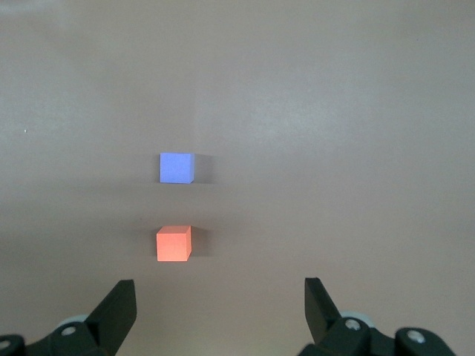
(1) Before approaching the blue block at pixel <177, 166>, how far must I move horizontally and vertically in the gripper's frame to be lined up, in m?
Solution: 0.110 m left and 0.037 m up
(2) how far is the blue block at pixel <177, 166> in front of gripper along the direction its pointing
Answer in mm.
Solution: 421 mm
